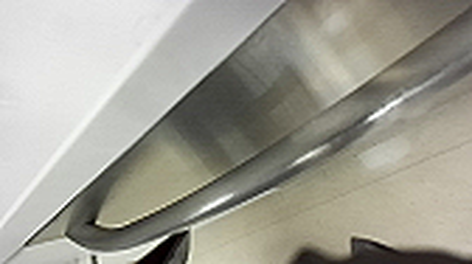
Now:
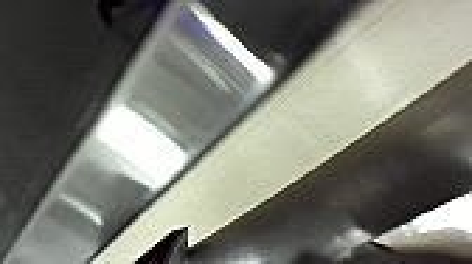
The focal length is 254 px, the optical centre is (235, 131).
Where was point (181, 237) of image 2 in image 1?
on the gripper
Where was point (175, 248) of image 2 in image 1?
on the gripper
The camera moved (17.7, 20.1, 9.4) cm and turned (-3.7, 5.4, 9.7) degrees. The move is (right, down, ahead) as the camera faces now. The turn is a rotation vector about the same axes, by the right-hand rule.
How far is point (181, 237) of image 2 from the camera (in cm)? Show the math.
Same point in image 1: it moves with the camera, so can't triangulate
Depth ~ 11.5 cm
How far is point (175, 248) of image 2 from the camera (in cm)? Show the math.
Same point in image 1: it moves with the camera, so can't triangulate
Depth ~ 11.0 cm
